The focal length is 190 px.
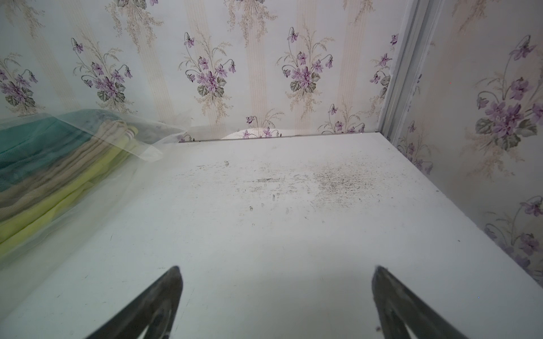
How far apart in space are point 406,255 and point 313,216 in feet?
0.367

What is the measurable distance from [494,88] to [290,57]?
1.118 ft

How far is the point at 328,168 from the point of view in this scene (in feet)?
1.152

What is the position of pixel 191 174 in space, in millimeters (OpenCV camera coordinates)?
(-151, 10, 354)

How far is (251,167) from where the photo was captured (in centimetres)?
36.2

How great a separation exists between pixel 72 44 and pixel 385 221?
657 millimetres

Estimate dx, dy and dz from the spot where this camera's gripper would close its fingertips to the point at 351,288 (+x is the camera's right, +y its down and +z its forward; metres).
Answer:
(0.078, 0.062, 0.097)

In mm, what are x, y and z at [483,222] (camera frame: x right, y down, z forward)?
(312, 75, 283)

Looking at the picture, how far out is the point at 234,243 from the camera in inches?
9.31

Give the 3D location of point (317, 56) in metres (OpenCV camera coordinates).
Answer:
(0.099, -0.235, 0.429)

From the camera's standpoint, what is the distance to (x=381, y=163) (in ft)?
1.172

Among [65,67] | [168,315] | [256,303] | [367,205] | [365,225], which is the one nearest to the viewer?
[168,315]

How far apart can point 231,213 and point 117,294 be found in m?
0.141

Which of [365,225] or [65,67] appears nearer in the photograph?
[365,225]

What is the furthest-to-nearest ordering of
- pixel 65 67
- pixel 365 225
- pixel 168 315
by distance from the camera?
1. pixel 65 67
2. pixel 365 225
3. pixel 168 315

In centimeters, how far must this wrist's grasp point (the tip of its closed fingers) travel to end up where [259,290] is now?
11.9

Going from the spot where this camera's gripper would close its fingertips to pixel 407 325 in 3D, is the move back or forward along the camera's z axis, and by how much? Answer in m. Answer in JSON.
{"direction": "back", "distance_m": 0.026}

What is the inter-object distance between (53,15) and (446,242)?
0.743 meters

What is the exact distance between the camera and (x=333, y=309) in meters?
0.178

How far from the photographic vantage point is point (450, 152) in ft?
1.084

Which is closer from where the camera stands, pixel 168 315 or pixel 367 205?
pixel 168 315

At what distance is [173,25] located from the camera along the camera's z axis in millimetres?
385

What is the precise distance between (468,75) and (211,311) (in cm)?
46.5

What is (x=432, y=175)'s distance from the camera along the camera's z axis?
0.367 metres

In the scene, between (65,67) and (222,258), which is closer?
(222,258)

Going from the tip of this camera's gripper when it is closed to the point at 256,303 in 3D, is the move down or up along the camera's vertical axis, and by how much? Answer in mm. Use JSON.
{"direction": "down", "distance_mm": 71}

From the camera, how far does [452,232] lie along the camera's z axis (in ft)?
0.776
